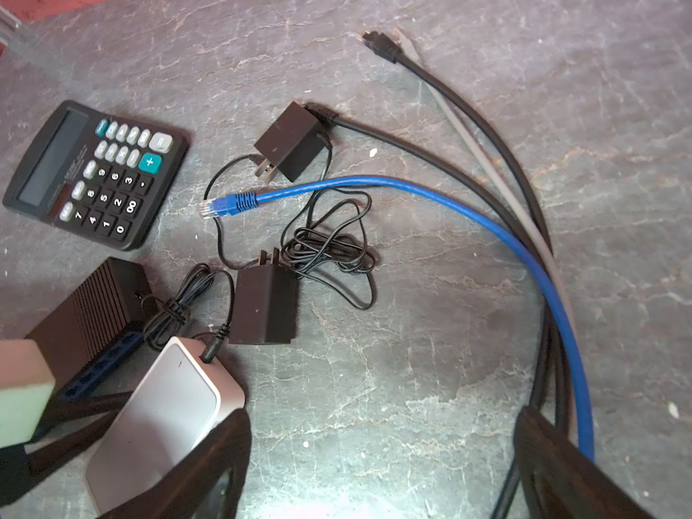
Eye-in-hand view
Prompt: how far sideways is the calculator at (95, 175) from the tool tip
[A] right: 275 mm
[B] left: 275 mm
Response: B

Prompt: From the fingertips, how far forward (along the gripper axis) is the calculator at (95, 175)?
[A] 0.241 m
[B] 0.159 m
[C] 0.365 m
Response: A

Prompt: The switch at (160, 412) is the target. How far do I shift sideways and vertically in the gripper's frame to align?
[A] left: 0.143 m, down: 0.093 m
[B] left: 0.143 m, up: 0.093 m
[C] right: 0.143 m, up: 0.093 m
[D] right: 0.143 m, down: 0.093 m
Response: A

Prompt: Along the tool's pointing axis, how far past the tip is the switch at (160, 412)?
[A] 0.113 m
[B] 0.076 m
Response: B

